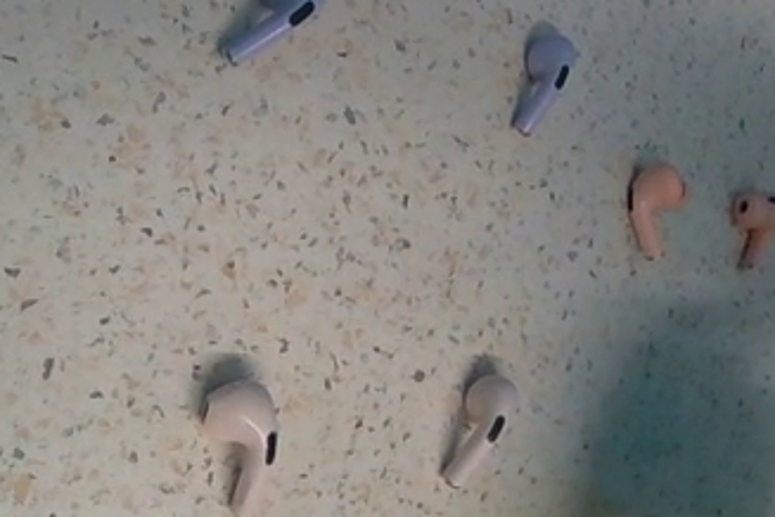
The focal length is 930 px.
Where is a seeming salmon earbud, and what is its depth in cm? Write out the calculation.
Location: (660, 190)
Endpoints: (637, 239), (669, 165)
Span in the image = sqrt((669 - 637)**2 + (239 - 165)**2) = 81 px
Actual span ~ 2.7 cm
Depth = focal length * actual span / span in the image = 930 * 2.7 / 81 = 31.0 cm
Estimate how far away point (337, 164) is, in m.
0.240
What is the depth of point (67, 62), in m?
0.198
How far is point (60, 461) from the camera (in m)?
0.194
